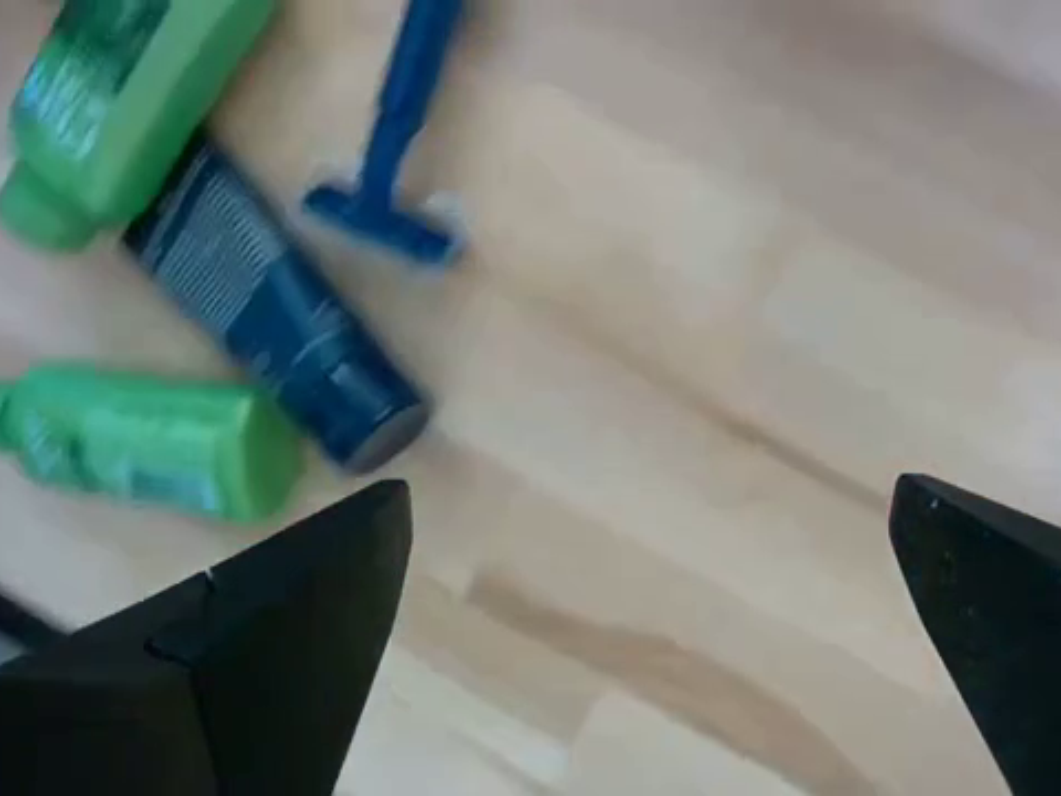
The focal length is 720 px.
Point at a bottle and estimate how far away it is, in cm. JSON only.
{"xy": [124, 434], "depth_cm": 19.0}
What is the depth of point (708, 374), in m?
0.174
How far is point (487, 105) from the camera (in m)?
0.171
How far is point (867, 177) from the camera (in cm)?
15.5
